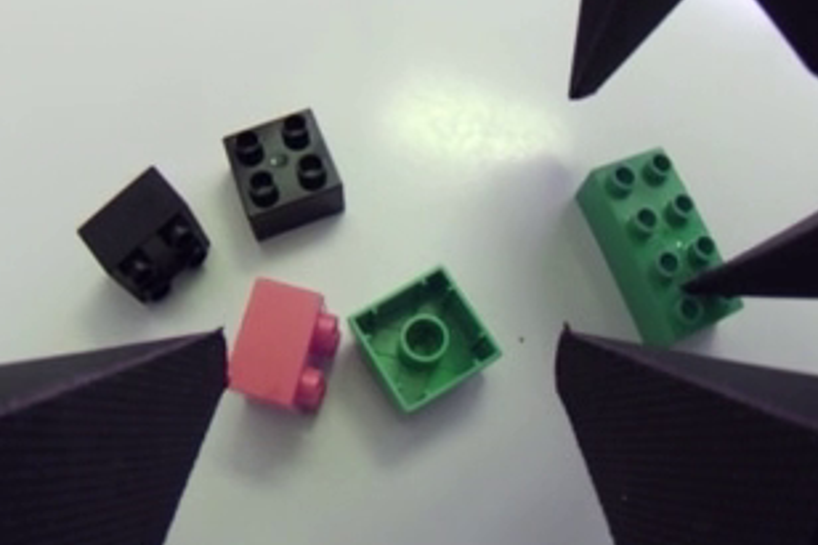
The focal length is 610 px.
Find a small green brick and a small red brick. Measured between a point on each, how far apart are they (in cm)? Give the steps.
Small green brick: at (420, 341), depth ≈ 16.9 cm
Small red brick: at (277, 341), depth ≈ 15.1 cm
Difference in the image plane ≈ 3.8 cm
Depth difference = 16.9 - 15.1 = 1.8 cm
Distance = √(difference in the image plane² + depth difference²) = √(3.8² + 1.8²) = 4.2 cm
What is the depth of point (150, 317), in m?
0.182
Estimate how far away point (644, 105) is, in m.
0.226
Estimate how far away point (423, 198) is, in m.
0.205
